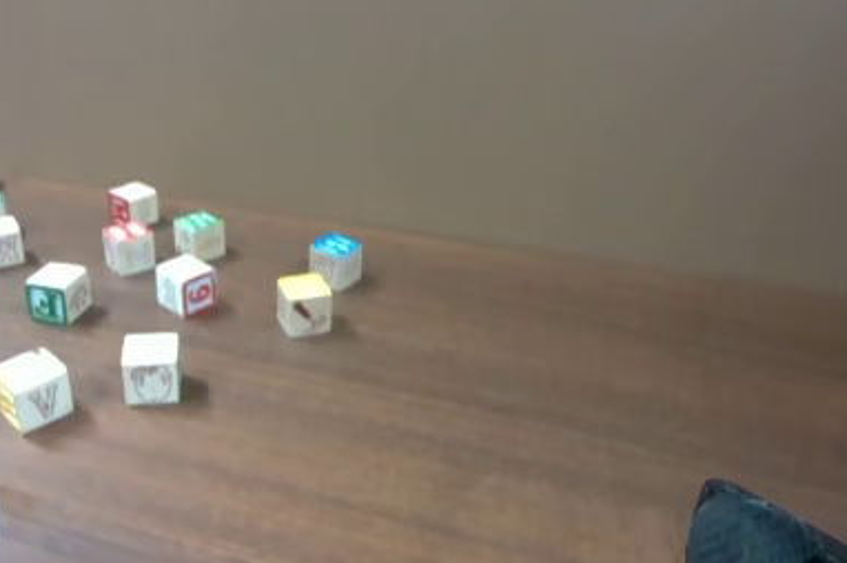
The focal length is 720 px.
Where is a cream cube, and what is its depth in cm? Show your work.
Position in the image: (32, 375)
Opposite edges: (18, 355), (48, 424)
Apparent span = √((48 − 18)² + (424 − 355)²) = 75 px
Actual span ≈ 4.1 cm
Depth = focal length × actual span / apparent span = 720 × 4.1 / 75 = 39.4 cm
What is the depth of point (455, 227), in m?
0.640
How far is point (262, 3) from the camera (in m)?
0.601
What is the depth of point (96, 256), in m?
0.580
